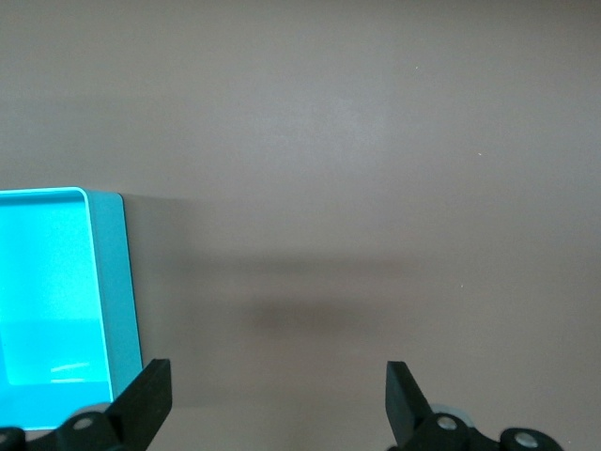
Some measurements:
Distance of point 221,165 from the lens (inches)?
It's 21.0 in away.
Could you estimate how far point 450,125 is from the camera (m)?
Depth: 0.517 m.
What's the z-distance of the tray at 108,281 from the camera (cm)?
Its depth is about 48.2 cm.
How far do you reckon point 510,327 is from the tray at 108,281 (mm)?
The distance is about 587 mm.
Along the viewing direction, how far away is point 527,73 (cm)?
Roughly 50.5 cm.
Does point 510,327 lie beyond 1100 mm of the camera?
no
